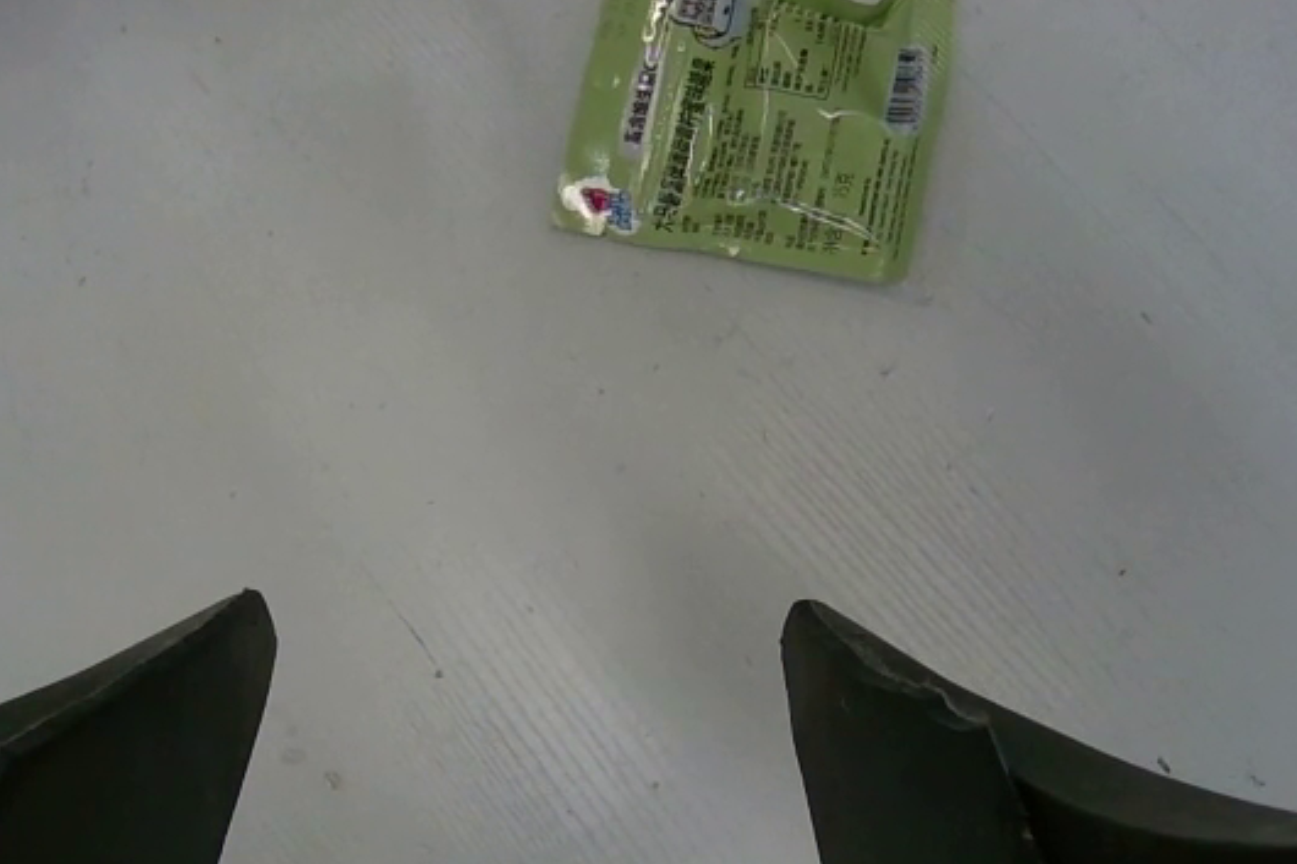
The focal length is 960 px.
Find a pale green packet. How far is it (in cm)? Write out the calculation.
Pixel: (757, 111)
Opposite edges: (587, 63), (937, 120)
Size in pixels = sqrt((937 - 587)^2 + (120 - 63)^2) = 355 px
Actual size: about 10.1 cm
Depth = focal length * actual size / size in pixels = 960 * 10.1 / 355 = 27.3 cm
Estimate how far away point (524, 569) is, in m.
0.289
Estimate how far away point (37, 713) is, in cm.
9.5
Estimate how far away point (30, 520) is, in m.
0.326
